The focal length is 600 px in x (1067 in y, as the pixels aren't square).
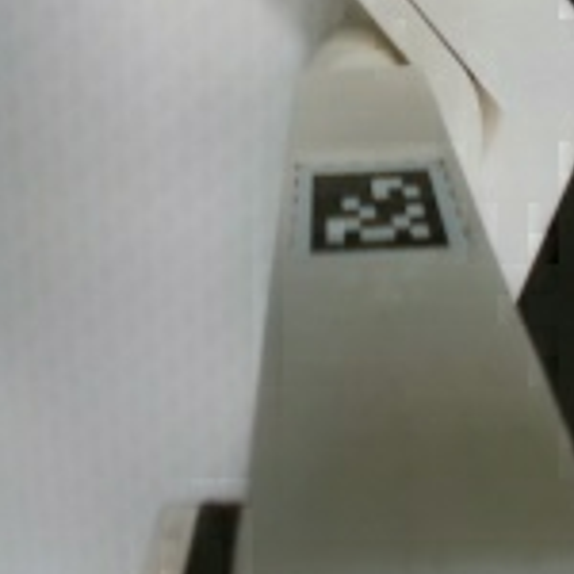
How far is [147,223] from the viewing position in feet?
0.599

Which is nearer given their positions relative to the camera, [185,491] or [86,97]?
[86,97]

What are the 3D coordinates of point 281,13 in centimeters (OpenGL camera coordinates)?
(-0.2, 4.3, -16.8)

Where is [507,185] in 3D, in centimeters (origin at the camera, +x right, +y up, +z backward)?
(5.5, 1.4, -14.7)

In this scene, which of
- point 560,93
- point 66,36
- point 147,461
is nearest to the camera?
point 560,93

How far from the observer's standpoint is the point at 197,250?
18.4 cm

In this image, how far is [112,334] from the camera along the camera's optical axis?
0.190 meters

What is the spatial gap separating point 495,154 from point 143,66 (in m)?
0.097

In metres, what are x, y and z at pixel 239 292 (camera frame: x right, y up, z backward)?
(-0.014, -0.001, -0.186)

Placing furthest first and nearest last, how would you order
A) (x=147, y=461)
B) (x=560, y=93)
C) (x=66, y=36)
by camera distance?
1. (x=147, y=461)
2. (x=66, y=36)
3. (x=560, y=93)

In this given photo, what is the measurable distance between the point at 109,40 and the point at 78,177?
0.081ft

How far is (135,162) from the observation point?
179 millimetres

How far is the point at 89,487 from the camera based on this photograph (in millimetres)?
201

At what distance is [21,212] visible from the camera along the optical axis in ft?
0.602

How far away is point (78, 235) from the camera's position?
18.4 cm

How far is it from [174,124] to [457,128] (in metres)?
0.081

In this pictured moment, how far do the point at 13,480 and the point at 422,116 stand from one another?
0.147 m

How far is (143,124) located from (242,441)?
0.207ft

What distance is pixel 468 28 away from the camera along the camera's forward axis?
0.140 meters

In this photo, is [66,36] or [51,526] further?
[51,526]

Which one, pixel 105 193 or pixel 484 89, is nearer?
pixel 484 89

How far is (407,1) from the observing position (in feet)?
0.457

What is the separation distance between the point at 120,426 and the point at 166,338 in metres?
0.022
